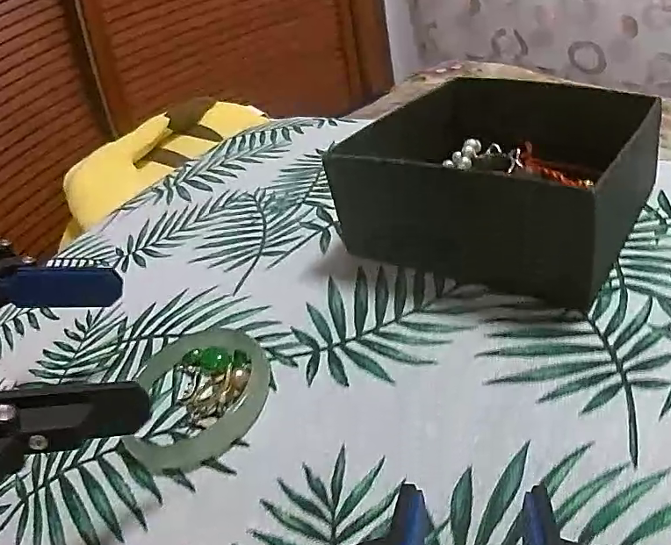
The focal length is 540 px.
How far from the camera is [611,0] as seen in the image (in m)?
1.672

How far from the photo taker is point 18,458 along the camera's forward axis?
13.2cm

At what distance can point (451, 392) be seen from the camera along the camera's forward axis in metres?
0.186

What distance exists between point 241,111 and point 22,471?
693 mm

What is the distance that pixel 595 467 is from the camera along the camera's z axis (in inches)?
5.67

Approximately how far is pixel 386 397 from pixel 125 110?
0.931 m

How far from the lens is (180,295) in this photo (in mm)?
293

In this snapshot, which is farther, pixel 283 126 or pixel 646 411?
pixel 283 126

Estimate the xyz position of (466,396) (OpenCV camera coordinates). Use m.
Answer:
(0.046, 0.043, 0.183)

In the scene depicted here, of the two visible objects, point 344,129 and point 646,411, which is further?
point 344,129

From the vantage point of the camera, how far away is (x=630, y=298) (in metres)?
0.201

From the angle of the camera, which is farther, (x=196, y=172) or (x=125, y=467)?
(x=196, y=172)

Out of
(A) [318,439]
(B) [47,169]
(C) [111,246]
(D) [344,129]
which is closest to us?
(A) [318,439]

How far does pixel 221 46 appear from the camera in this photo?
1.081 meters

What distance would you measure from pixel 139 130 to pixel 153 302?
0.543 m

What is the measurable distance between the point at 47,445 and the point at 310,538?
87 millimetres

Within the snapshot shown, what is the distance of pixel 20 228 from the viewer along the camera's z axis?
847 millimetres

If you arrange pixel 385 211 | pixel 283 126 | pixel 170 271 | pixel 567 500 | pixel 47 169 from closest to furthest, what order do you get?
1. pixel 567 500
2. pixel 385 211
3. pixel 170 271
4. pixel 283 126
5. pixel 47 169

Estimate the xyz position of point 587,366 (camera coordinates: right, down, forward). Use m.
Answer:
(0.090, 0.033, 0.178)

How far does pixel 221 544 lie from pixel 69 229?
64.2 centimetres

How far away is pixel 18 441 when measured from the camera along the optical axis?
0.429 ft

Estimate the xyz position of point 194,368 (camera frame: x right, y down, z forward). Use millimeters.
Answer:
(-64, 40, 234)

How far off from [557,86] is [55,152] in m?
0.884
